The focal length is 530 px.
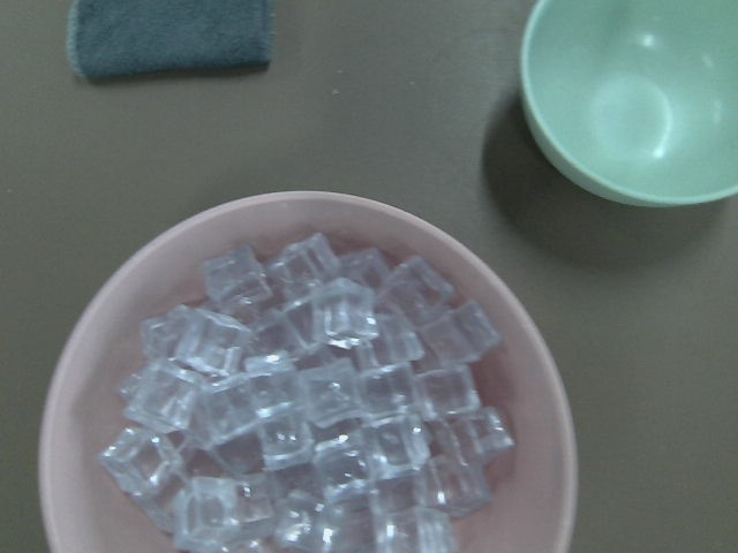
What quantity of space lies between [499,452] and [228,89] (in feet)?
0.833

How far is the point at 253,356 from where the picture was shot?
0.777 feet

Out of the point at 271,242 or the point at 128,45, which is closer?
the point at 271,242

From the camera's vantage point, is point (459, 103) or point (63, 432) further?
point (459, 103)

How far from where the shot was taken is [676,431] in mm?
278

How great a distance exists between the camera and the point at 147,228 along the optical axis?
0.314 m

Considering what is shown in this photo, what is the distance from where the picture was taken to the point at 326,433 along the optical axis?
0.752 ft

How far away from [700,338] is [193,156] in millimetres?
303

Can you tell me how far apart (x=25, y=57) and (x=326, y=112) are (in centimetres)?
19.7

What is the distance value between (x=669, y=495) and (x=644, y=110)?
0.209 m

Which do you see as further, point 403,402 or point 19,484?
point 19,484

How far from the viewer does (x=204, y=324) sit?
0.232m

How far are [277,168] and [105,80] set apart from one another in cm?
12.4

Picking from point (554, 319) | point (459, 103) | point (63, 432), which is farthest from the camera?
point (459, 103)

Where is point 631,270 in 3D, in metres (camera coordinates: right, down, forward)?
(0.142, -0.003, 0.291)

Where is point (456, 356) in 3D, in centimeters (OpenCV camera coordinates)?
(3.7, 3.5, 22.8)

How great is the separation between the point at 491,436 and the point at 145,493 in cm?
15.0

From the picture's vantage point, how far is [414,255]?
0.230 metres

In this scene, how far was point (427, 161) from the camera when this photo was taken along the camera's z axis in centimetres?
30.8

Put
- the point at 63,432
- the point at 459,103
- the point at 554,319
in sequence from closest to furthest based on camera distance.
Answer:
the point at 63,432 < the point at 554,319 < the point at 459,103

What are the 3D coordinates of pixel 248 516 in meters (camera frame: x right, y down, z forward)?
(-0.053, 0.105, 0.232)

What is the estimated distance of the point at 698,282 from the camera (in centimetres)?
28.8

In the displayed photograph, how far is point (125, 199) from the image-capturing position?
1.042 feet
